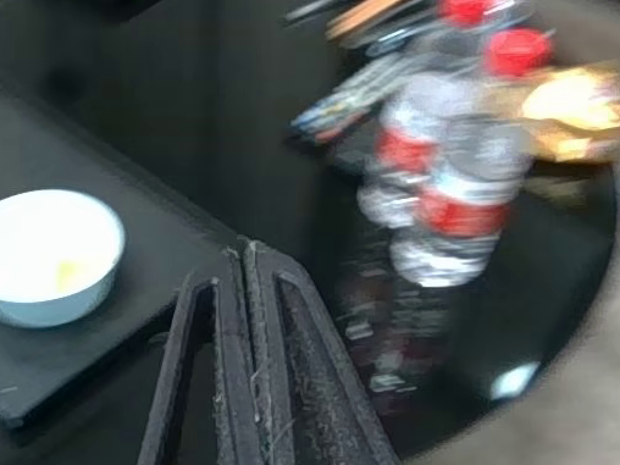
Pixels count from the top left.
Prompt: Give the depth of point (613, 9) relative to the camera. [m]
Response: Depth: 2.017 meters.

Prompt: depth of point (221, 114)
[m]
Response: 0.821 meters.

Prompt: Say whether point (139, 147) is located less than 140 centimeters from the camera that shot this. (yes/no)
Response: Yes

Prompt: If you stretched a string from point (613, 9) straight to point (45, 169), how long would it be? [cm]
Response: Straight line: 167.1 centimeters.

